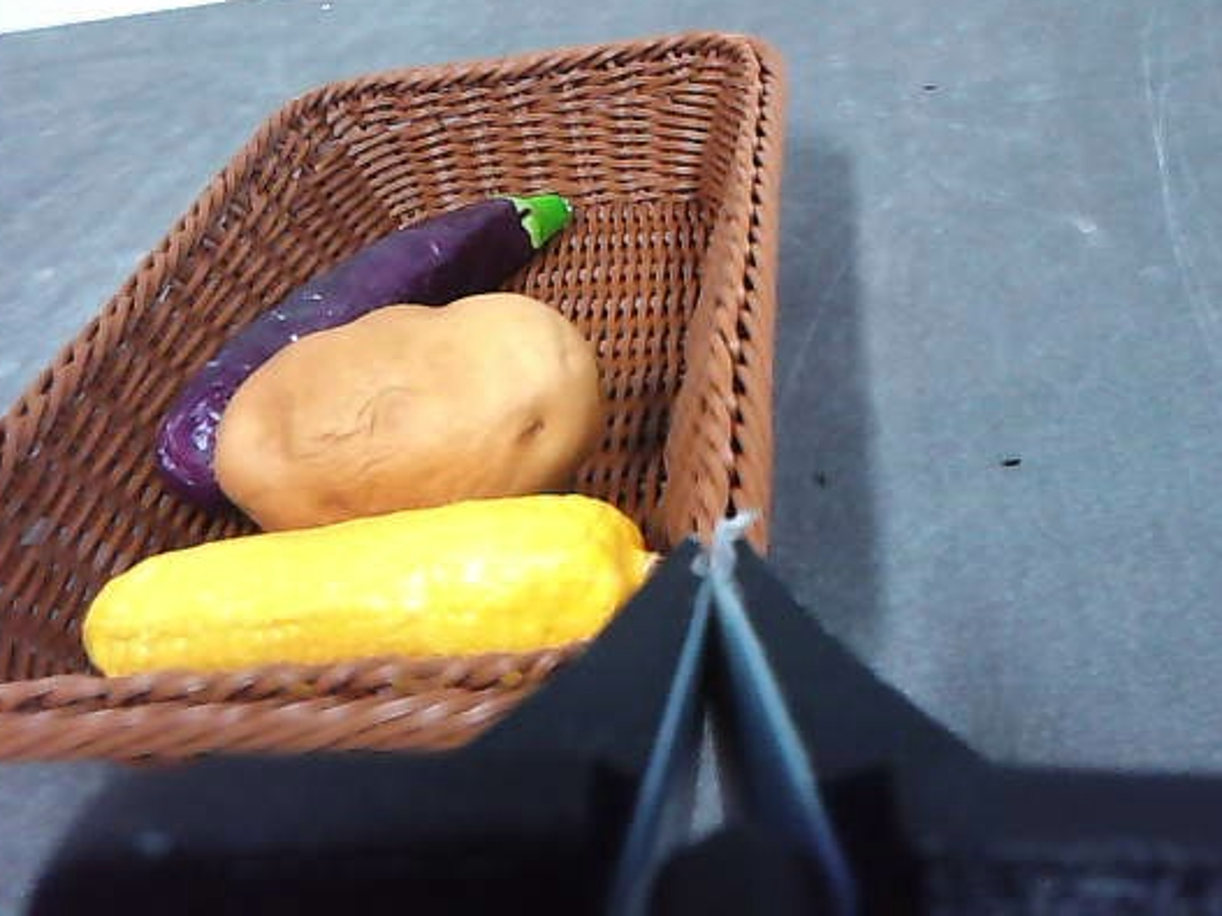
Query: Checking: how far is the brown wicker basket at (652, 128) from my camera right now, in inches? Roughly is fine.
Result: The depth is 16 in.
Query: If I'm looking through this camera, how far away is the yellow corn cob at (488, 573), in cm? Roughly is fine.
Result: It's 22 cm away.
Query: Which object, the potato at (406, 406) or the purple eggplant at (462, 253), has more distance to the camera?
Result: My answer is the purple eggplant.
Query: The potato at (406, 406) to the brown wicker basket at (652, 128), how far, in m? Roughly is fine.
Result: Close to 0.19 m.
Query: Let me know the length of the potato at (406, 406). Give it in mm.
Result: I'd say 89 mm.
